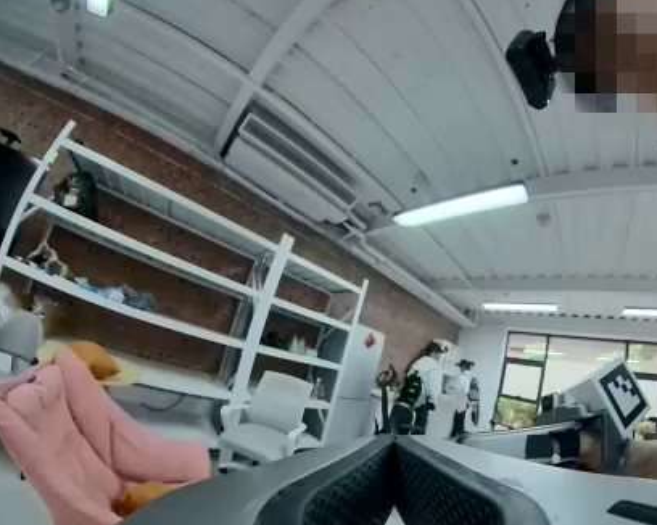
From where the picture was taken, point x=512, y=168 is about 167 centimetres away.
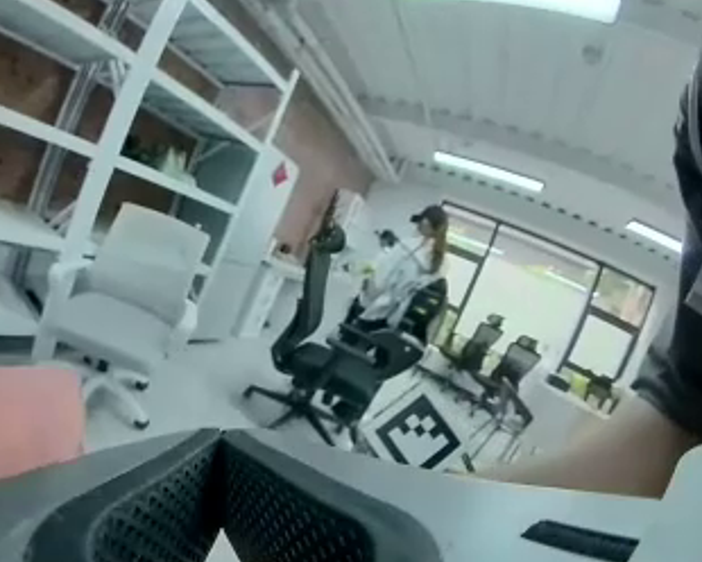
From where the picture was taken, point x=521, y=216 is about 543 centimetres away.
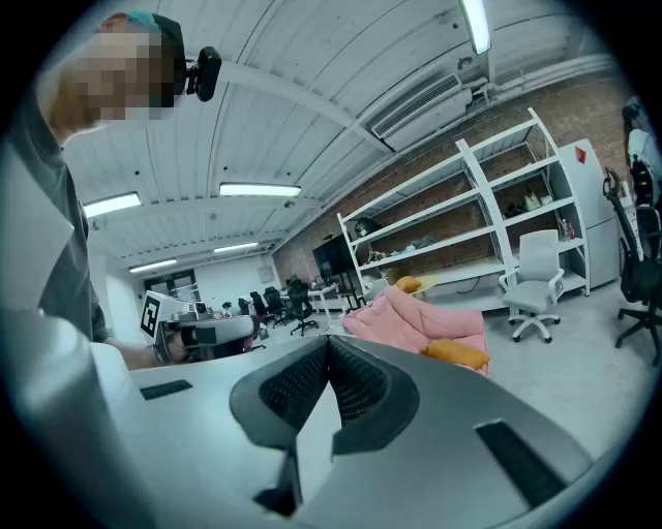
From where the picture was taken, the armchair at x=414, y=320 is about 103 centimetres away.
